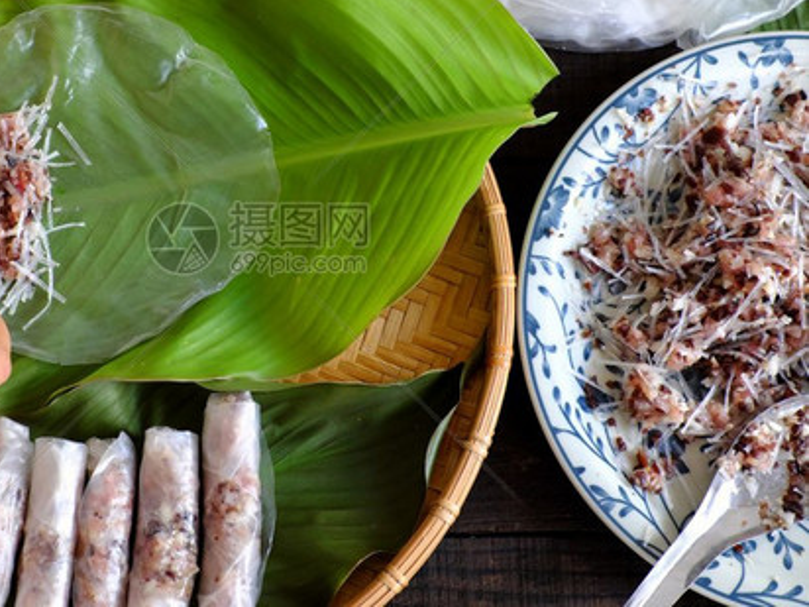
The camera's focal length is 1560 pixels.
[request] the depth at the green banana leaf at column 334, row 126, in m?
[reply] Looks like 0.709 m.
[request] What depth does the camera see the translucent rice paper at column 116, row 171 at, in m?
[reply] It's 0.710 m away.
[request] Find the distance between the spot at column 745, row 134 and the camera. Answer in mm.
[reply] That's 719 mm.
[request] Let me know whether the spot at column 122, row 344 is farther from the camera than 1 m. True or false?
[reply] false
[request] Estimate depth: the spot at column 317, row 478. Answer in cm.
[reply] The camera is 70.2 cm from the spot at column 317, row 478.
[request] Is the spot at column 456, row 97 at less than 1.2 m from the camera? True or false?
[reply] true
